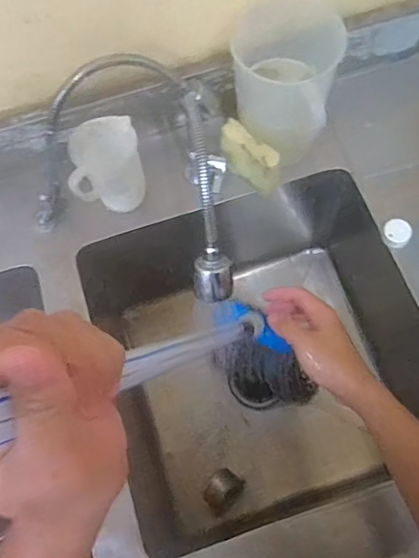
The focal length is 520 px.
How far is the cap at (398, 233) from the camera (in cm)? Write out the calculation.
Edges: (397, 218), (397, 249)
True size ≈ 4.6 cm
Size in pixels = 249 - 218 = 31 px
Depth = focal length * true size / size in pixels = 520 * 4.6 / 31 = 77.2 cm
